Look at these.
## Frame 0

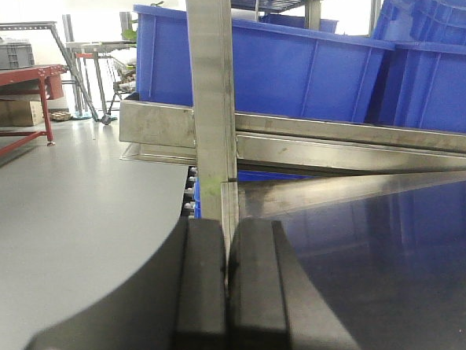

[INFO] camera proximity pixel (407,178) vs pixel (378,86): pixel (407,178)
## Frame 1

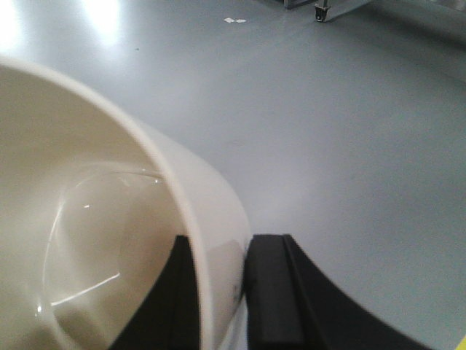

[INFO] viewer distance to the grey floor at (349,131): 152cm
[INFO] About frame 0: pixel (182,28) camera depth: 65cm
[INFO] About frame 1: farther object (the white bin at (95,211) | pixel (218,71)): pixel (218,71)
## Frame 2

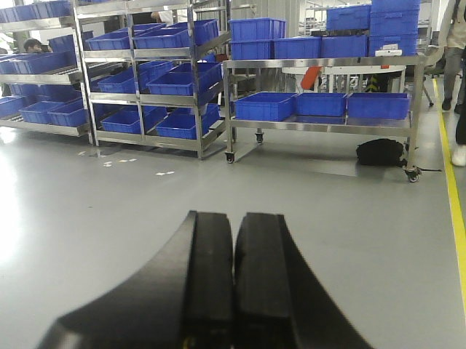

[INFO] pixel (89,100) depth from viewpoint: 346cm
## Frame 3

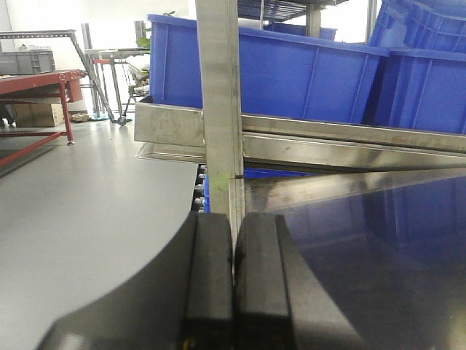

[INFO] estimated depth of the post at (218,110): 58cm
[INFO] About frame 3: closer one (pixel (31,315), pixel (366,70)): pixel (366,70)
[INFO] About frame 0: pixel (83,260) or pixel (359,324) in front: pixel (359,324)
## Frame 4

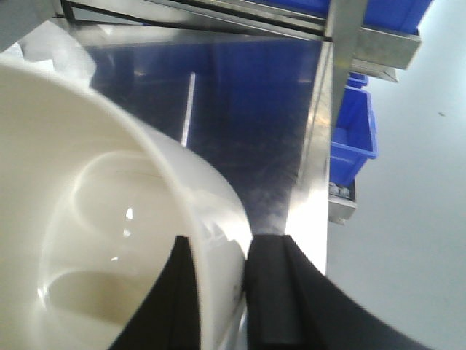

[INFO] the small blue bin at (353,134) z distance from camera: 111cm
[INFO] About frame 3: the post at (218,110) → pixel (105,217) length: 159cm
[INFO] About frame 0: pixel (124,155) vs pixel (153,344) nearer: pixel (153,344)
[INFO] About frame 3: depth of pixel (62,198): 226cm
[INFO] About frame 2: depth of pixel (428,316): 128cm
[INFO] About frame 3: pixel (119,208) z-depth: 209cm
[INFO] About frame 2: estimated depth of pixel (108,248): 178cm
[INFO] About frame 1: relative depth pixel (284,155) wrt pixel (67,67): -49cm
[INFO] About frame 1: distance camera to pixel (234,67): 189cm
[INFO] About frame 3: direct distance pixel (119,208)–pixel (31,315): 87cm
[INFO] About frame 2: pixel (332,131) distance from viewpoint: 258cm
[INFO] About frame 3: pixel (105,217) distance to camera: 198cm
